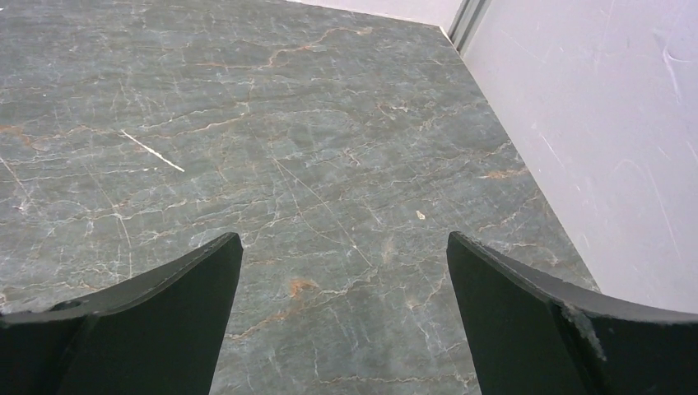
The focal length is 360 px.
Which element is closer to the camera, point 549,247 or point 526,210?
point 549,247

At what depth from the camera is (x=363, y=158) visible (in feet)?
1.111

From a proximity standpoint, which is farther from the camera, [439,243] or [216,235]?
[439,243]

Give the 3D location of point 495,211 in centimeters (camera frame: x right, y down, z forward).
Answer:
(14.1, 1.1, 33.7)

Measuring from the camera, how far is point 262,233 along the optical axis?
26.4 cm

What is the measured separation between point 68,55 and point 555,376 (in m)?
0.443

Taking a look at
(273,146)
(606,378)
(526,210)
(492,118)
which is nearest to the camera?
(606,378)

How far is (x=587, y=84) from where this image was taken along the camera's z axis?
35.6cm

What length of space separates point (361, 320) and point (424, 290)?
56 millimetres

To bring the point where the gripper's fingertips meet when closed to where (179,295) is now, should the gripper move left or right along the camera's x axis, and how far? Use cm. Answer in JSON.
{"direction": "left", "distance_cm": 4.4}

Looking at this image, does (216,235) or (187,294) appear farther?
(216,235)

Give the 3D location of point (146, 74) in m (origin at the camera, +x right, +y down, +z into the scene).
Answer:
(-0.195, -0.122, 0.344)

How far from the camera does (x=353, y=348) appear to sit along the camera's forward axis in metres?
0.227

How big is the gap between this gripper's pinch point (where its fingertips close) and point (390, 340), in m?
0.119

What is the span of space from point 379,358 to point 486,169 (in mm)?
234

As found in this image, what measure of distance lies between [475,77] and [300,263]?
1.411 feet

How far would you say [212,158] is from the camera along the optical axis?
0.298m

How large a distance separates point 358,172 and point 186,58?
0.224 metres

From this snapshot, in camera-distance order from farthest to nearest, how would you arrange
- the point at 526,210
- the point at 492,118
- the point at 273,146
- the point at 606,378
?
the point at 492,118 → the point at 526,210 → the point at 273,146 → the point at 606,378

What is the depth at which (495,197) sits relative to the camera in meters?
0.348

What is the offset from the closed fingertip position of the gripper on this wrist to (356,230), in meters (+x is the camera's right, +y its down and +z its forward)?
(0.009, 0.008, 0.135)

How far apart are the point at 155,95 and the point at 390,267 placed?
0.266 meters

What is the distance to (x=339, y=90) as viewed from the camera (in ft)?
1.307

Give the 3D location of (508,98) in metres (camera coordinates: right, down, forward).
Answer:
(0.212, -0.133, 0.466)

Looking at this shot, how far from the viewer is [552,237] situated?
0.333m

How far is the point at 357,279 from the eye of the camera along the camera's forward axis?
0.258m

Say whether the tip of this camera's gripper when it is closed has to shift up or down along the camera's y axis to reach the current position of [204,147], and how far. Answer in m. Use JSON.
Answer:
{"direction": "up", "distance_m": 0.061}
